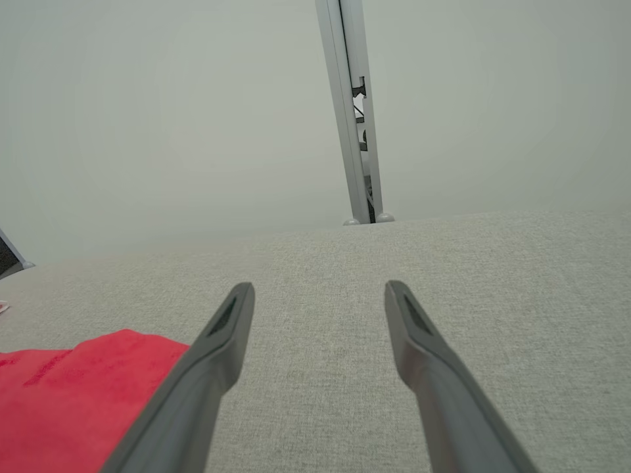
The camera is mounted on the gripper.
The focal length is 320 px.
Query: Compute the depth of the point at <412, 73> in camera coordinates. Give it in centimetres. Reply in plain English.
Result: Along the camera's viewing axis, the point at <412, 73> is 56.2 cm out.
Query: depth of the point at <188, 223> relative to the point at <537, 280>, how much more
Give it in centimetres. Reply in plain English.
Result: Compared with the point at <537, 280>, the point at <188, 223> is farther from the lens by 52.1 cm.
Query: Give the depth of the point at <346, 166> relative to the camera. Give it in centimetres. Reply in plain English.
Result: The range from the camera to the point at <346, 166> is 65.4 cm.
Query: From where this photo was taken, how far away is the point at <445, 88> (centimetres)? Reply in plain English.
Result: The camera sees the point at <445, 88> at a depth of 56.3 cm.
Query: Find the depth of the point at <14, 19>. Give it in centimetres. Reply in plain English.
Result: The distance between the camera and the point at <14, 19> comes out to 61.0 cm.
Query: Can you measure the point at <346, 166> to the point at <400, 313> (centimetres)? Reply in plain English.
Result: The estimated distance from the point at <400, 313> to the point at <346, 166> is 58.9 cm.
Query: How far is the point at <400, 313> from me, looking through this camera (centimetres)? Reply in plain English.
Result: The distance from the camera to the point at <400, 313> is 8.8 cm.
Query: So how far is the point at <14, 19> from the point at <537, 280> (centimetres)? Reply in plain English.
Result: Measured point to point, the point at <14, 19> and the point at <537, 280> are 93.8 cm apart.
